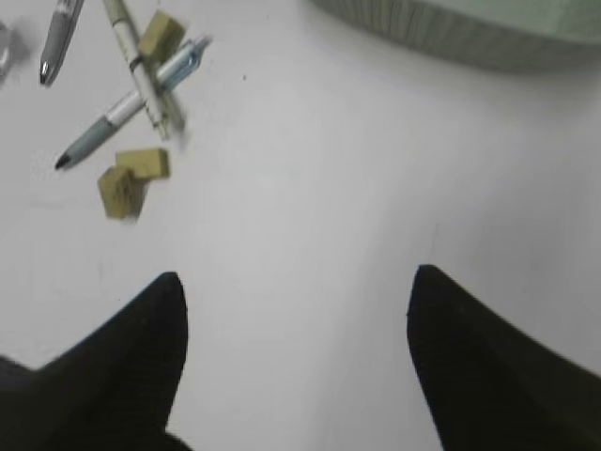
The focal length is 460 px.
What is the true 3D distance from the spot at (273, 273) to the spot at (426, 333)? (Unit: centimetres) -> It's about 22.2 cm.
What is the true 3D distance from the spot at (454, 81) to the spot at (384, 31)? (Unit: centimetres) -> It's about 5.8 cm.
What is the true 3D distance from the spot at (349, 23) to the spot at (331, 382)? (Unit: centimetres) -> It's about 24.6 cm.
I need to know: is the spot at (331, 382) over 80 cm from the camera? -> No.
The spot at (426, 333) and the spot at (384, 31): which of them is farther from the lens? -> I'd go with the spot at (384, 31).
